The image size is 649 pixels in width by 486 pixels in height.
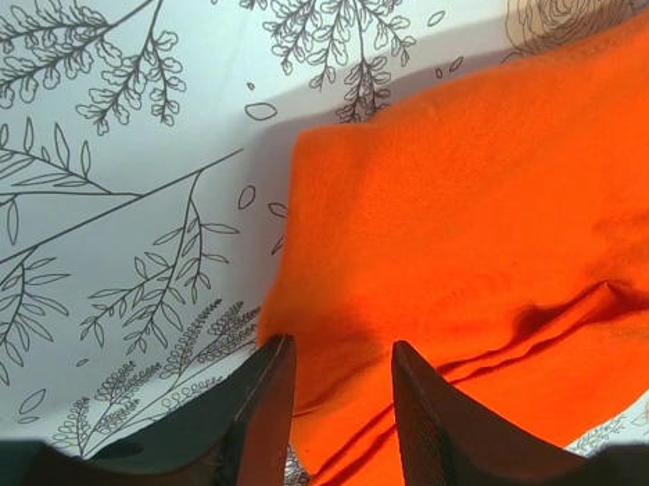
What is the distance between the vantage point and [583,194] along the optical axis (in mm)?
163

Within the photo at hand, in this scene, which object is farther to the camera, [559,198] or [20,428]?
[559,198]

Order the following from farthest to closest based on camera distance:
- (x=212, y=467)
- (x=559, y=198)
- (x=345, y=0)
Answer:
1. (x=559, y=198)
2. (x=345, y=0)
3. (x=212, y=467)

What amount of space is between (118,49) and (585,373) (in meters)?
0.195

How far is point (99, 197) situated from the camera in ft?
0.389

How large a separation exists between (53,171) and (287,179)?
0.050 m

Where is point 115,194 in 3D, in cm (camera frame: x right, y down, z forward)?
(-4.5, -1.0, 11.9)

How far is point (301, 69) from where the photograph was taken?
0.399ft

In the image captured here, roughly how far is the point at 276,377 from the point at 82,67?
0.232 ft

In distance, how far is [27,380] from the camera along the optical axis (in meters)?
0.133

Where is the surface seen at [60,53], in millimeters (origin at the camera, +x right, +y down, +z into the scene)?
(-48, -35, 104)

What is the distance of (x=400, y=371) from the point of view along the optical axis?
0.119 m

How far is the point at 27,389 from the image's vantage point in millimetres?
134

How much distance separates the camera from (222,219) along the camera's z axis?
0.132 metres

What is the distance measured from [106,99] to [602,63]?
0.110 meters

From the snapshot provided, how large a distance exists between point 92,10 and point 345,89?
54 mm

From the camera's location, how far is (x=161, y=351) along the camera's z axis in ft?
0.470

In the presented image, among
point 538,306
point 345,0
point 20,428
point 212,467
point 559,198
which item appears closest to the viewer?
point 212,467

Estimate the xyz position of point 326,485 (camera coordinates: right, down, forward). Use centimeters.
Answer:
(0.1, 8.9, 19.3)

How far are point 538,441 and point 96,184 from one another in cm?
9.8

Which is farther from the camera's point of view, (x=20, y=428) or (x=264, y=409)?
(x=20, y=428)

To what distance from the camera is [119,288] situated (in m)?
0.131

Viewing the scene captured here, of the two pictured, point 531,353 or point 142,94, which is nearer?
point 142,94
